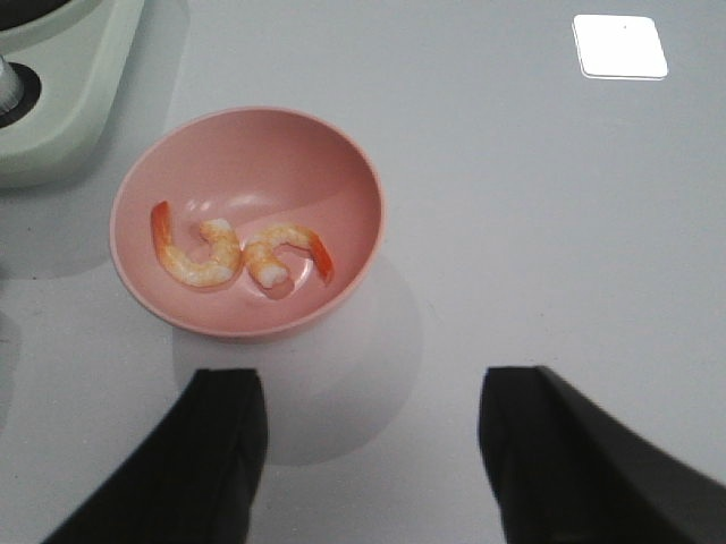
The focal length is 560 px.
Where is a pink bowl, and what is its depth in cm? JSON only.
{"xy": [253, 167], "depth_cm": 32.7}
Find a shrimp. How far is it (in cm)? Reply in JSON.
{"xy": [218, 271], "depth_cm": 31.1}
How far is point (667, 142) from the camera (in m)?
0.379
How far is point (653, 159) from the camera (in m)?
0.372
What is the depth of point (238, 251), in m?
0.318
